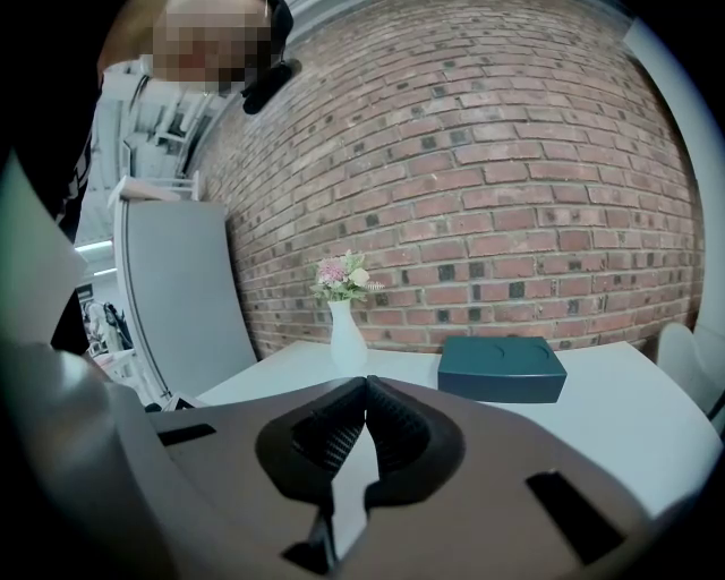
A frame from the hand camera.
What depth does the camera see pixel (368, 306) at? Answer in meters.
0.564m.
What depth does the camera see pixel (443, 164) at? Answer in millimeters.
370mm.
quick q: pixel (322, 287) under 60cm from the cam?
Yes.
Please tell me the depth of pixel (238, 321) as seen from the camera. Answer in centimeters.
84.0cm.
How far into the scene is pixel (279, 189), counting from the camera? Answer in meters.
0.630m.
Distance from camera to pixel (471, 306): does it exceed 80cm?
No.
